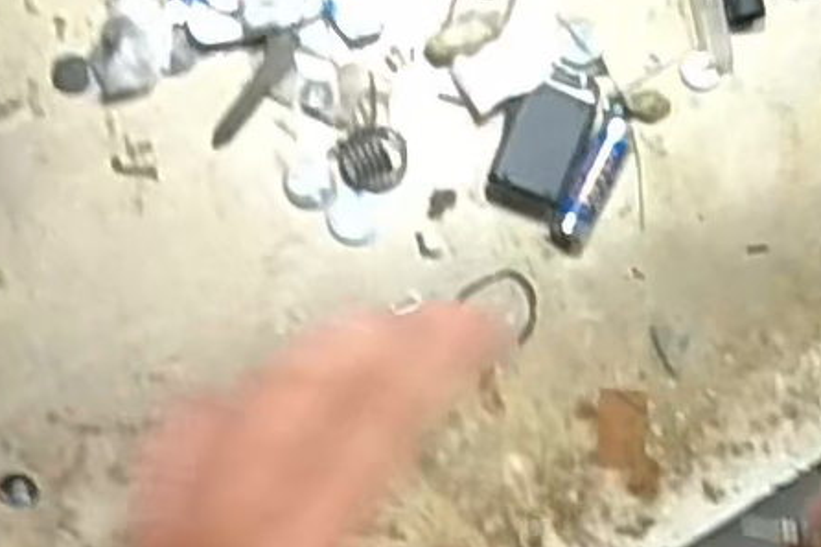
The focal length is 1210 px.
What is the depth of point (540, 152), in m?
0.455
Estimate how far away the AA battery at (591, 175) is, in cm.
46.4
